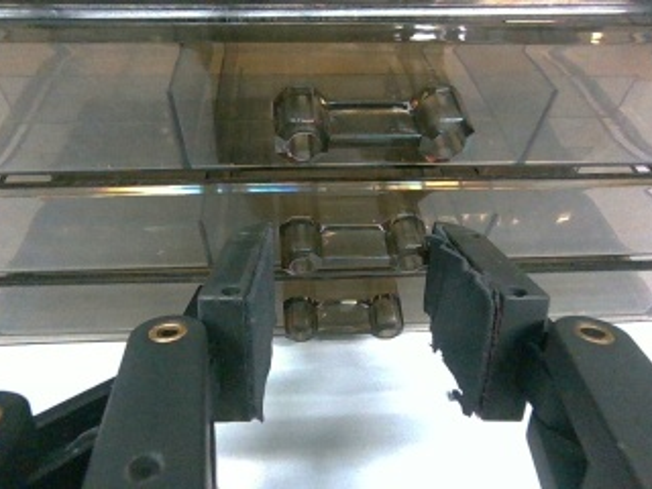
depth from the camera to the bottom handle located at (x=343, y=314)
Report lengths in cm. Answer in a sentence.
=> Relative to the camera, the bottom handle located at (x=343, y=314) sits at a depth of 11.8 centimetres.
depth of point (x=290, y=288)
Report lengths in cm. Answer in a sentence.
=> Relative to the camera, point (x=290, y=288) sits at a depth of 11.1 centimetres.
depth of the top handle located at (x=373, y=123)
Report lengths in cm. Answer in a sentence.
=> Relative to the camera, the top handle located at (x=373, y=123) sits at a depth of 6.9 centimetres.
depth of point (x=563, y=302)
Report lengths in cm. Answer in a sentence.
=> Relative to the camera, point (x=563, y=302) sits at a depth of 13.2 centimetres.
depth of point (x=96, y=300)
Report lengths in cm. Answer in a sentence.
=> Relative to the camera, point (x=96, y=300) sits at a depth of 11.1 centimetres.
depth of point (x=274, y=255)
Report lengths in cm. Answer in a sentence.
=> Relative to the camera, point (x=274, y=255) sits at a depth of 9.8 centimetres.
